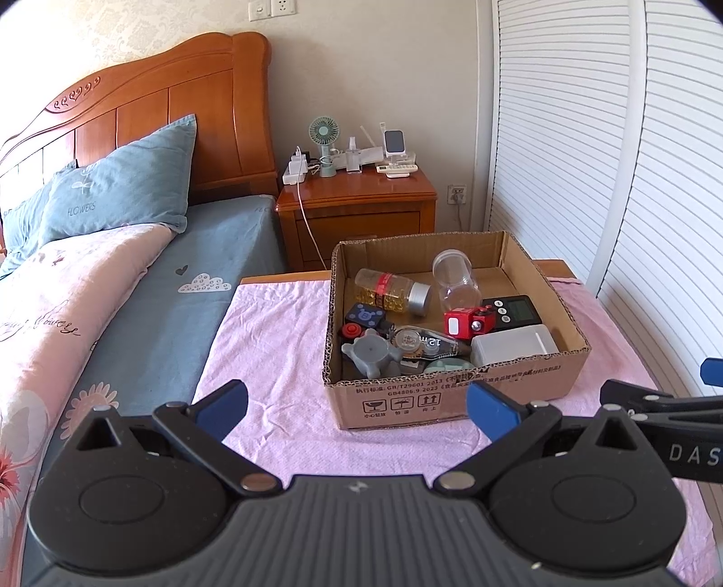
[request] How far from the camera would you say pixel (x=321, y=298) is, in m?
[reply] 0.472
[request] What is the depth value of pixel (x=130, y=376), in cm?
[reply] 47.7
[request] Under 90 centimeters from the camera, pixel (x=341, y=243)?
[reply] yes
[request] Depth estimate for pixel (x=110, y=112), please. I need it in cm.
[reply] 87.4
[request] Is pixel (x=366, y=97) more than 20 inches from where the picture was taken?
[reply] yes
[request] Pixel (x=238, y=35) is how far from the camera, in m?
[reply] 0.814
